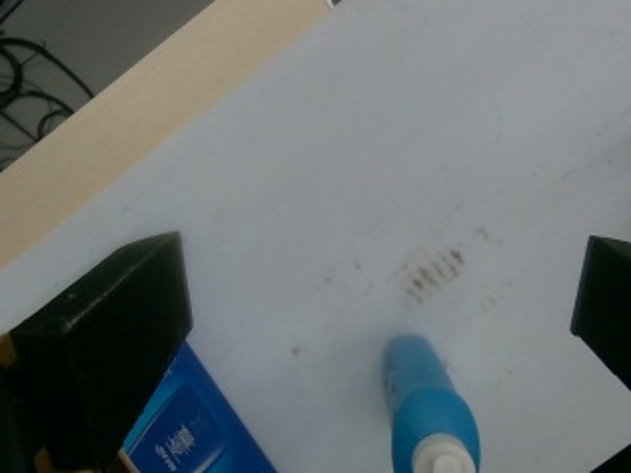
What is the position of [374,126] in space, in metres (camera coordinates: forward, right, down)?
(0.421, 0.058, -0.107)

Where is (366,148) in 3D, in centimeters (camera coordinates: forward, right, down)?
(42.2, 5.0, -8.6)

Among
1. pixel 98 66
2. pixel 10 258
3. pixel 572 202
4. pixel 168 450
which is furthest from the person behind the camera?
pixel 98 66

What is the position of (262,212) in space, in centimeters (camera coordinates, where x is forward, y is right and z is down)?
(43.1, -5.1, -2.4)

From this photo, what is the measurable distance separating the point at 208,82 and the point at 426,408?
0.362 meters

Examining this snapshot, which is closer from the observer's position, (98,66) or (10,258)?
(10,258)

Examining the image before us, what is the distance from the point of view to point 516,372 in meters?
0.402

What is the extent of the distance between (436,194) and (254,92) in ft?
0.675

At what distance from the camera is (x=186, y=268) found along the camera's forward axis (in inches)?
17.22

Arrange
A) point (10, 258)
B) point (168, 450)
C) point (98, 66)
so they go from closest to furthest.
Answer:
point (168, 450) < point (10, 258) < point (98, 66)

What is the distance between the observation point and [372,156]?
0.421m

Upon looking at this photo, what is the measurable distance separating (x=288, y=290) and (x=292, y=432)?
0.138 meters

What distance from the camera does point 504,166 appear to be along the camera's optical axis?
0.407 m

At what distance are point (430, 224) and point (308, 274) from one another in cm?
12.7

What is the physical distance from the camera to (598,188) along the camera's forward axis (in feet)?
1.302

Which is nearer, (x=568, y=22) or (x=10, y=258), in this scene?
(x=568, y=22)

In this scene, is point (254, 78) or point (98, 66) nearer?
point (254, 78)

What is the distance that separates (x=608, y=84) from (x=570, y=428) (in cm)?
32.9

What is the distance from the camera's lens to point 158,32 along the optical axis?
1009mm

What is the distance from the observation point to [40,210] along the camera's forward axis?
458 mm

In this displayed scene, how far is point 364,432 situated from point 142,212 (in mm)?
308

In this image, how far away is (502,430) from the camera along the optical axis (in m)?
0.402

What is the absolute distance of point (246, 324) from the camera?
0.429 meters
